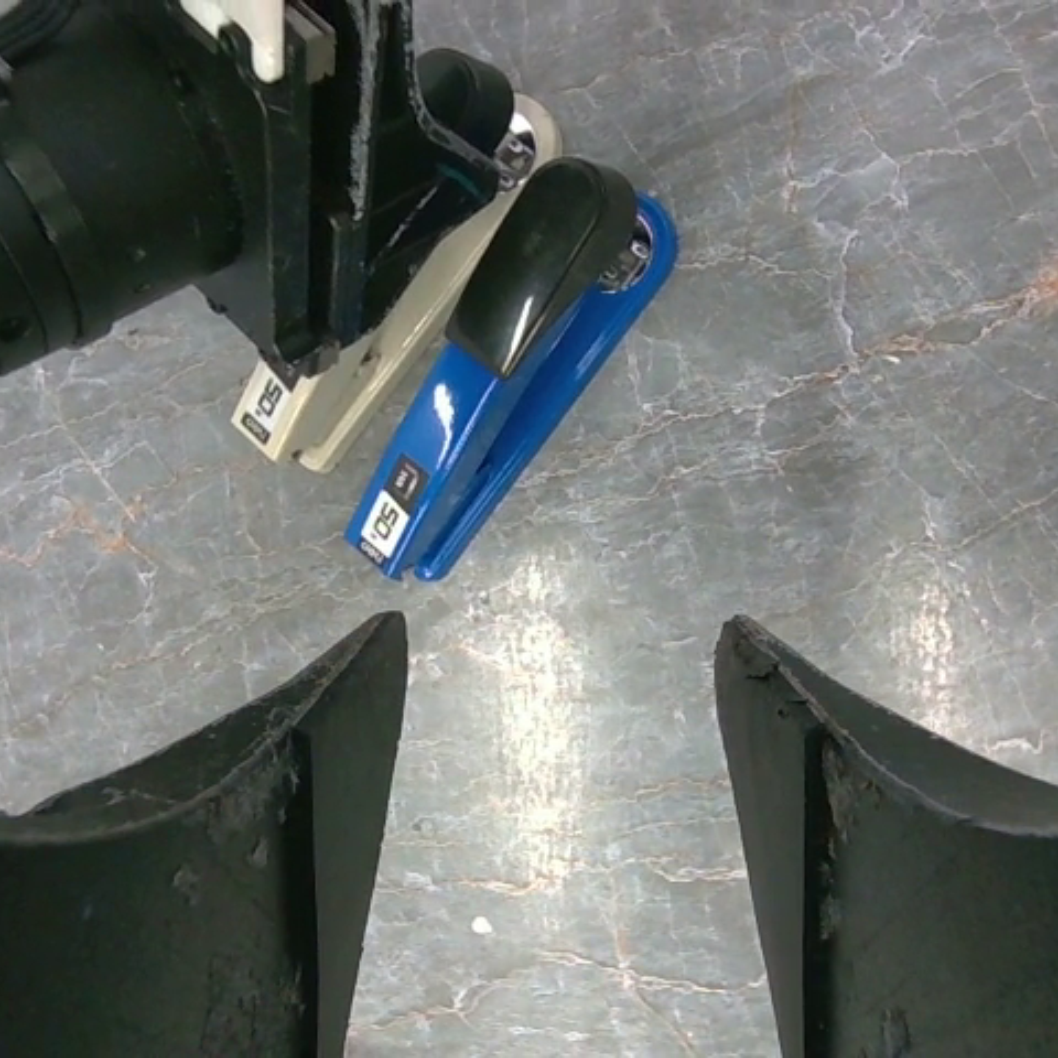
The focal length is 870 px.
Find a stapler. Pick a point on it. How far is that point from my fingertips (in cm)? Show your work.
Where the fingertips would meet: at (557, 634), depth ≈ 14.9 cm
Stapler: at (580, 254), depth ≈ 23.8 cm
Ahead = object depth − fingertip depth = 23.8 − 14.9 = 8.9 cm
Right of the fingertips ≈ 0.5 cm
Down from the fingertips ≈ -9.4 cm
Distance = √(ahead² + right² + down²) = √(8.9² + 0.5² + (-9.4)²) = 13.0 cm
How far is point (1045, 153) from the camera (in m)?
0.255
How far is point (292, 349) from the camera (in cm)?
20.9
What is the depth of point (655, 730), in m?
0.298
